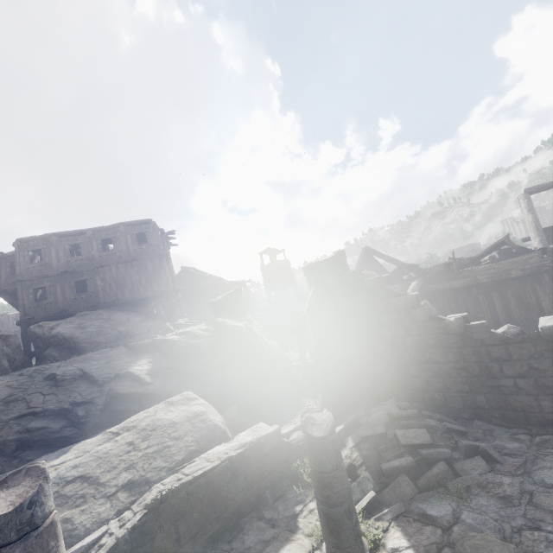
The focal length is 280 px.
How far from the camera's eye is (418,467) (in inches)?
229

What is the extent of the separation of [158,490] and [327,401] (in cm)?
526

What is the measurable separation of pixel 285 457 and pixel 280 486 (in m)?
0.59

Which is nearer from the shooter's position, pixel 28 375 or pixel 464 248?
pixel 28 375

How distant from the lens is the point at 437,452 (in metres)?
5.87

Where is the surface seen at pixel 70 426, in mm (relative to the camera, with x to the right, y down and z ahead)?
(-7715, 5612, 10352)

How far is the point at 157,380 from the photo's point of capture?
1253 cm

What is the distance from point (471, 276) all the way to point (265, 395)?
1114 cm

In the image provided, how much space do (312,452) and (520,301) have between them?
11.7m

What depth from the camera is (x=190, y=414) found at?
29.2 ft

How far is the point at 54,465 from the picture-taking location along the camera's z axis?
291 inches

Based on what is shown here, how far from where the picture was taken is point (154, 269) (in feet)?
68.4

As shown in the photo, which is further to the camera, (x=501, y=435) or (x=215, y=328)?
(x=215, y=328)

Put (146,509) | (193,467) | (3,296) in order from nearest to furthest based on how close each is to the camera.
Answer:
(146,509) → (193,467) → (3,296)

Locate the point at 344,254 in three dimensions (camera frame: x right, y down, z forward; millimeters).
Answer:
(2652, -862, 10812)

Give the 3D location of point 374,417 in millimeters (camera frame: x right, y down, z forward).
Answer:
(2614, 3766, 7371)

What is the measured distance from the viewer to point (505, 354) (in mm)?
6898

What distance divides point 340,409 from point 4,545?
808 cm

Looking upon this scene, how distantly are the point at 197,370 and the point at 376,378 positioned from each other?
849 centimetres

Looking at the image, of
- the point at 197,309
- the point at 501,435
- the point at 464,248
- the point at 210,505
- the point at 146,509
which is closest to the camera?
the point at 146,509

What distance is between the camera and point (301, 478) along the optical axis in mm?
6477

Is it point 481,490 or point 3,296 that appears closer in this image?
point 481,490

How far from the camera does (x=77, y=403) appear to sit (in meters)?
10.6
